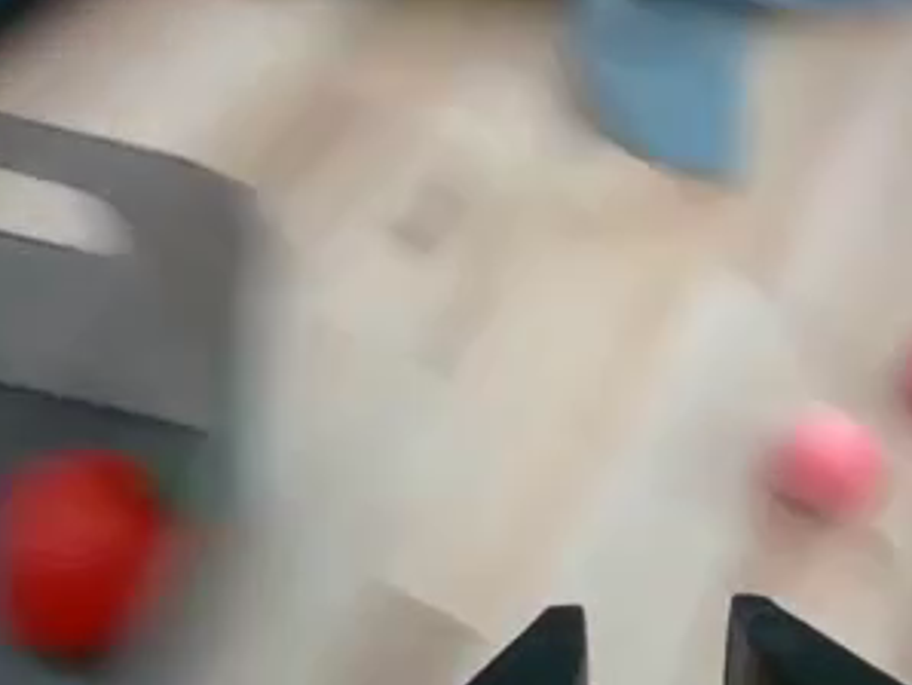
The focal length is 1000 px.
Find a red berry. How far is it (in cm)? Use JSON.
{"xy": [78, 548], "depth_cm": 19.6}
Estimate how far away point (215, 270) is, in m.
0.196
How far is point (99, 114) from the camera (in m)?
0.304
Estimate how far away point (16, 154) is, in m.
0.191
